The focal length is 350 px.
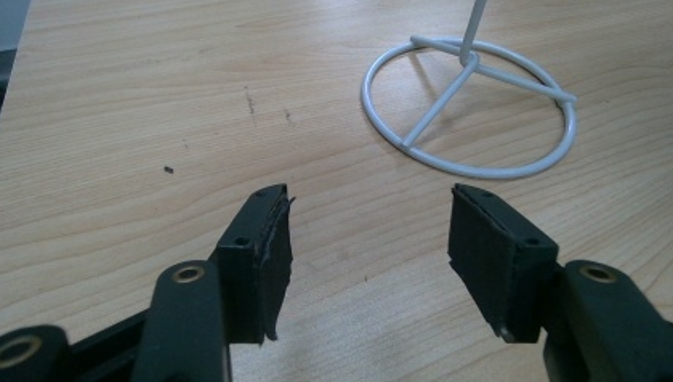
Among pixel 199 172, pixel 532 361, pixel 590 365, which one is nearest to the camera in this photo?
pixel 590 365

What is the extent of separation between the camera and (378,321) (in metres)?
0.147

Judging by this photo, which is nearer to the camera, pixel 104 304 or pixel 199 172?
pixel 104 304

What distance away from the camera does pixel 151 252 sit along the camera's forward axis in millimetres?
164

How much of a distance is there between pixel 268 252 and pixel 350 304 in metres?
0.085

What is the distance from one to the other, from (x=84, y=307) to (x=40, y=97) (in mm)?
163

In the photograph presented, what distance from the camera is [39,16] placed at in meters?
0.286

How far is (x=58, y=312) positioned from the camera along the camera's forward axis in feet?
0.484

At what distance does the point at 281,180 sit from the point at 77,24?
0.241 m

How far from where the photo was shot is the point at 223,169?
0.641ft

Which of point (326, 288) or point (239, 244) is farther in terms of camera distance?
point (326, 288)

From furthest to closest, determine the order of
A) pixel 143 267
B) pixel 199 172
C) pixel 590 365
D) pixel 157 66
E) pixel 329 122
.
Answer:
pixel 157 66
pixel 329 122
pixel 199 172
pixel 143 267
pixel 590 365

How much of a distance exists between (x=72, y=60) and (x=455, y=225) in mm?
296

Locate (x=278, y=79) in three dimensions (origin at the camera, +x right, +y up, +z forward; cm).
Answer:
(-4.1, 7.8, 24.3)

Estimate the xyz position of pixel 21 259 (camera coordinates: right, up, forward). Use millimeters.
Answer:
(-148, -32, 161)

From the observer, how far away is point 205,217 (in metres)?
0.176

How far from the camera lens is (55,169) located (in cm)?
19.4

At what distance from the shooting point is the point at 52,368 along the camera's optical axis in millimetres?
49

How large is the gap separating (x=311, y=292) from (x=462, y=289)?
68 millimetres

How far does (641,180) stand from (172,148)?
0.270 meters

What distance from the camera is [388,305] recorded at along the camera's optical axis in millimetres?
152

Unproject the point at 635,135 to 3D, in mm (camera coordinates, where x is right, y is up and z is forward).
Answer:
(187, 35, 217)

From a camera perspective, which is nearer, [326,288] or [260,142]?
[326,288]
